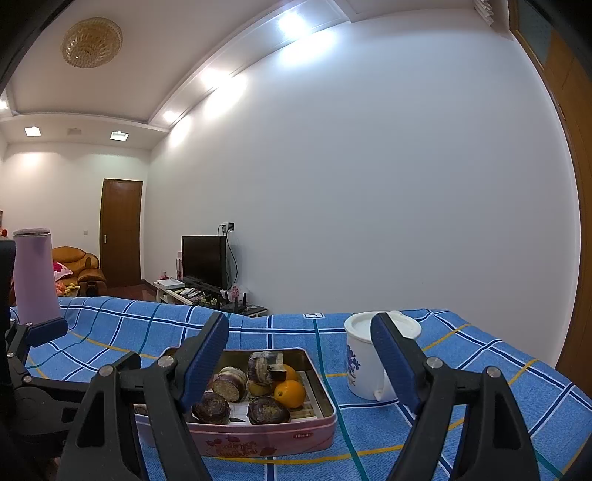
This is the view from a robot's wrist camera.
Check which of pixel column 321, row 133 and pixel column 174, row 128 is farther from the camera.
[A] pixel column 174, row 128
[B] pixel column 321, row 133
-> [A]
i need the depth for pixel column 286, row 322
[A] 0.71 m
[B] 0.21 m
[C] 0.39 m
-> [C]
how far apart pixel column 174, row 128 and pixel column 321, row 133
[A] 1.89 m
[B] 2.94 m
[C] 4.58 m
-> [B]
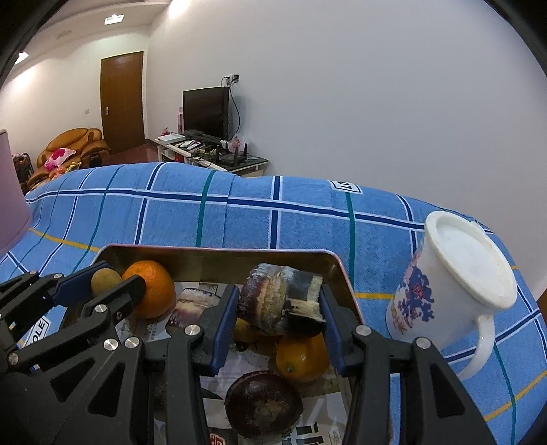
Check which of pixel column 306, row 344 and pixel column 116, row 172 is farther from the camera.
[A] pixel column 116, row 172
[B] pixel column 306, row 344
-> [A]
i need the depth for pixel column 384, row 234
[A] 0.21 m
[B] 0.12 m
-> [A]
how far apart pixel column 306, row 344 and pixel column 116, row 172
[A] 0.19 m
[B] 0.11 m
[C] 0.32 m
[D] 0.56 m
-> [C]
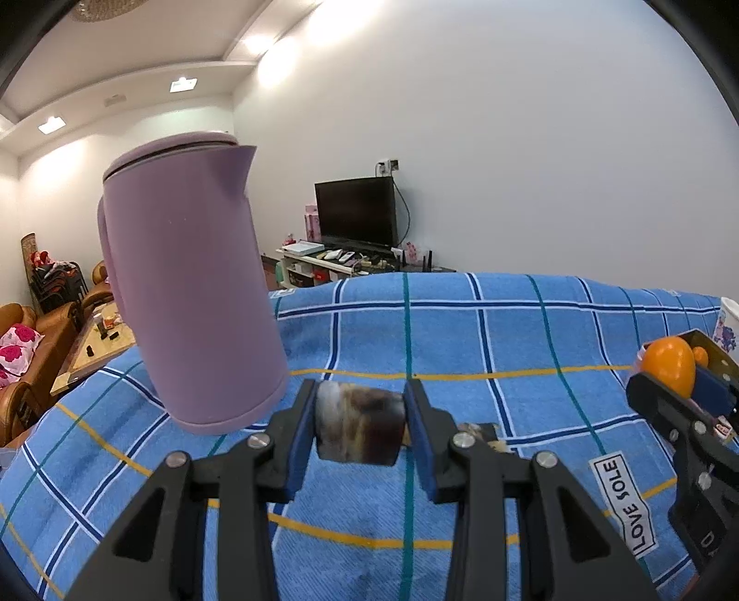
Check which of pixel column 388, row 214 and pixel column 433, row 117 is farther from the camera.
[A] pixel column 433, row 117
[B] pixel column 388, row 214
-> [B]
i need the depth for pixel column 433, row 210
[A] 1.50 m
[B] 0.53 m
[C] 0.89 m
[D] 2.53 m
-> [A]
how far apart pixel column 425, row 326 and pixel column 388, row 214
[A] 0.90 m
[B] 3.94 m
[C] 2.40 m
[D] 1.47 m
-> [D]
